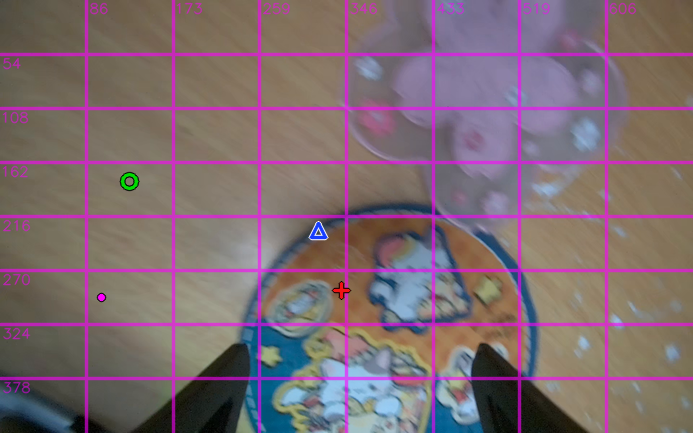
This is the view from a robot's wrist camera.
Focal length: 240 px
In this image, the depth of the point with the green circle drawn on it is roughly 12.8 centimetres.
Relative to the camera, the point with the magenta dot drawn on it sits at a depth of 13.4 centimetres.
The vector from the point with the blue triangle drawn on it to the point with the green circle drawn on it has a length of 10.3 centimetres.
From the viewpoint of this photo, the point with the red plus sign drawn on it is 14.1 centimetres away.
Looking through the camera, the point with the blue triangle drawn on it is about 13.7 centimetres away.
